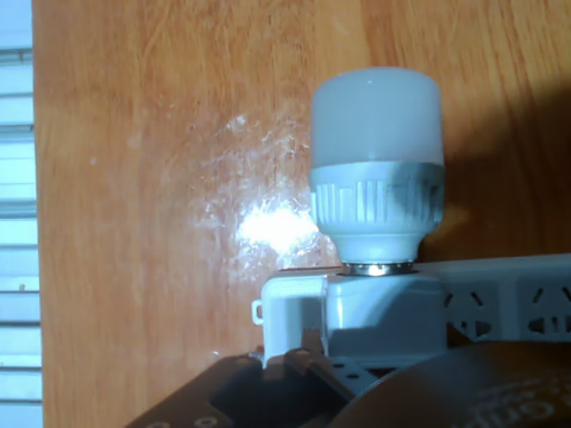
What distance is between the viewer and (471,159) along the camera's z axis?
29.2 cm

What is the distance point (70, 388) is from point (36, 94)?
0.568 feet

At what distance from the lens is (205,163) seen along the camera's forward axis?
307mm

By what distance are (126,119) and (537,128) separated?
22.7 cm

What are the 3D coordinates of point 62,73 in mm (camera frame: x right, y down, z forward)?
(-130, -82, 315)

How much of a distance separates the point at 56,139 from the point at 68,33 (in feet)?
0.203

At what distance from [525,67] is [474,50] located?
0.028 m

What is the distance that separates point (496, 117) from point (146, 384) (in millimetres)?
246

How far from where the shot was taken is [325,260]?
0.300 metres

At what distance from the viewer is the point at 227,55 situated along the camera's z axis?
30.6 cm

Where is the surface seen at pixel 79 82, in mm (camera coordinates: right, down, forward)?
(-120, -76, 314)

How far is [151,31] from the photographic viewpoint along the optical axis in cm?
31.0

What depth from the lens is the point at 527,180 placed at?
0.290m

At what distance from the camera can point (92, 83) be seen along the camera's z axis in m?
0.313

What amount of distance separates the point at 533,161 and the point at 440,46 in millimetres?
79

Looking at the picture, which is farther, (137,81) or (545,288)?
(137,81)

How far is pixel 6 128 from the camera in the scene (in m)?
0.321

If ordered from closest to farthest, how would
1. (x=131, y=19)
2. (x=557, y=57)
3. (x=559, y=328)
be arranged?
1. (x=559, y=328)
2. (x=557, y=57)
3. (x=131, y=19)

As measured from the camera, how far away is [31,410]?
0.320m

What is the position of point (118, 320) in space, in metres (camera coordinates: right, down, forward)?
(-0.097, 0.062, 0.312)

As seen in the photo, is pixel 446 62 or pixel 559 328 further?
pixel 446 62

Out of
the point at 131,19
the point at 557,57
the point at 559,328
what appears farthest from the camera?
the point at 131,19
